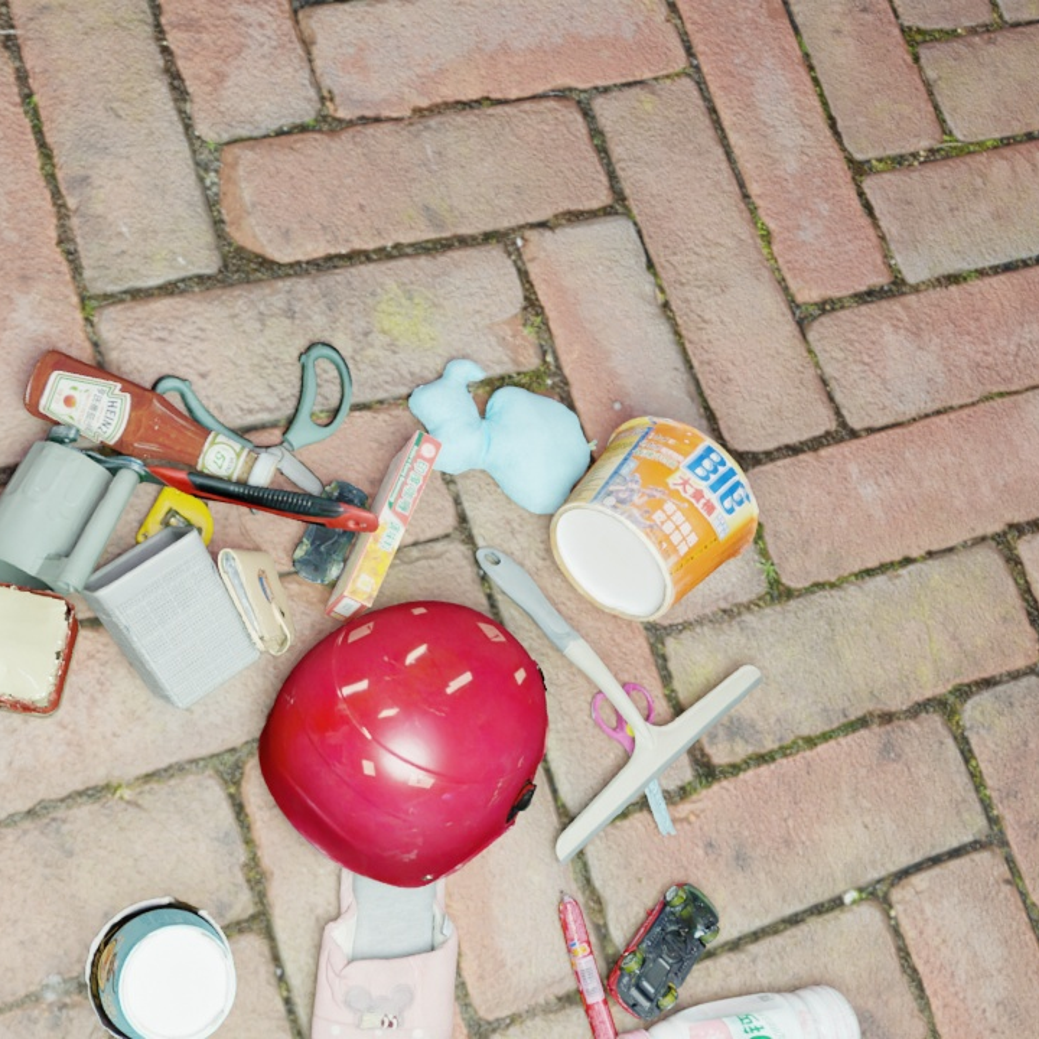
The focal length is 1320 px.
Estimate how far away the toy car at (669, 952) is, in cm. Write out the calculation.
Opposite edges: (704, 893), (626, 1010)
Actual size ≈ 11.4 cm
Apparent size = √((704 - 626)² + (1010 - 893)²) = 141 px
Distance = focal length · actual size / apparent size = 1320 · 11.4 / 141 = 106.7 cm
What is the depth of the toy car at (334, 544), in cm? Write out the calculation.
Opposite edges: (354, 485), (306, 580)
Actual size ≈ 8.9 cm
Apparent size = √((354 - 306)² + (580 - 485)²) = 106 px
Distance = focal length · actual size / apparent size = 1320 · 8.9 / 106 = 110.8 cm
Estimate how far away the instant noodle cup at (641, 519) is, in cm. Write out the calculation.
Opposite edges: (579, 592), (724, 448)
Actual size ≈ 17.1 cm
Apparent size = √((724 - 579)² + (592 - 448)²) = 204 px
Distance = focal length · actual size / apparent size = 1320 · 17.1 / 204 = 110.6 cm
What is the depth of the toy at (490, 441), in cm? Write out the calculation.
Opposite edges: (411, 393), (584, 473)
Actual size ≈ 16.7 cm
Apparent size = √((584 - 411)² + (473 - 393)²) = 191 px
Distance = focal length · actual size / apparent size = 1320 · 16.7 / 191 = 115.4 cm
